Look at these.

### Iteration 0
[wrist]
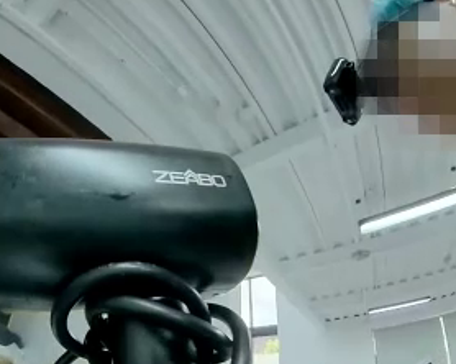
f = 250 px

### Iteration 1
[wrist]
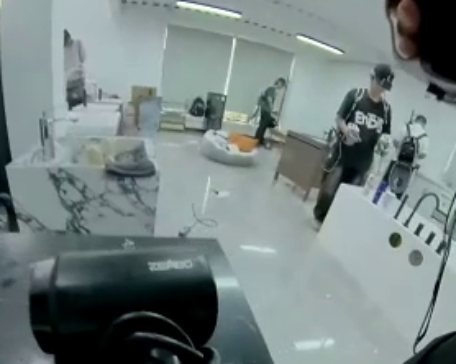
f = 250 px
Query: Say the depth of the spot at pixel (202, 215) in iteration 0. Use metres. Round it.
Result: 0.1
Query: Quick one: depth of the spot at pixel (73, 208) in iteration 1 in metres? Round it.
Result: 0.6
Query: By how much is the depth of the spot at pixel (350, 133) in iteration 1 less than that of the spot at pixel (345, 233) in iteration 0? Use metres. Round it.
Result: 0.8
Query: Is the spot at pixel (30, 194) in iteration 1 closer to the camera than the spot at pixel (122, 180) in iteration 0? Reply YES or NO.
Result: NO
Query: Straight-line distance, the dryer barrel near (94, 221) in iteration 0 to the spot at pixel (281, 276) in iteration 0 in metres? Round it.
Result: 3.9
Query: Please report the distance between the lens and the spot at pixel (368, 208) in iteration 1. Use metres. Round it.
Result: 2.0
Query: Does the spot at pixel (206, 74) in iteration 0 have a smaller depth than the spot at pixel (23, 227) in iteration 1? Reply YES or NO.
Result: NO
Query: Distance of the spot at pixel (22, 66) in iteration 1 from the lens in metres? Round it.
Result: 0.8
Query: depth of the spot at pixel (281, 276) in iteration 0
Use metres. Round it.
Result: 3.7
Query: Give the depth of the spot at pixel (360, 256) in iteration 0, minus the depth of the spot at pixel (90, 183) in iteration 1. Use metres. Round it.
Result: 2.1
